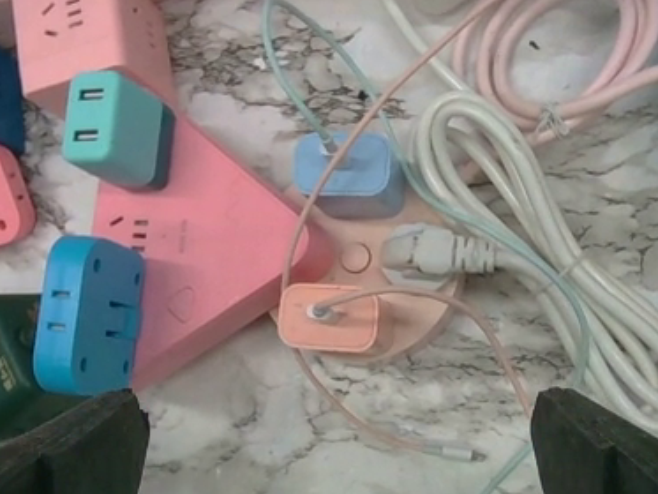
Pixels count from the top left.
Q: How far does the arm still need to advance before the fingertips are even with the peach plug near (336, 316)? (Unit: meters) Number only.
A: 0.099
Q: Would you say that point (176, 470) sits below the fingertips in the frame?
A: yes
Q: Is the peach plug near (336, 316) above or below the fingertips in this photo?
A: above
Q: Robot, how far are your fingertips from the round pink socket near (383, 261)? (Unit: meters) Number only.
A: 0.171
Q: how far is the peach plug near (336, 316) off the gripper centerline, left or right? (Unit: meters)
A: left by 0.005
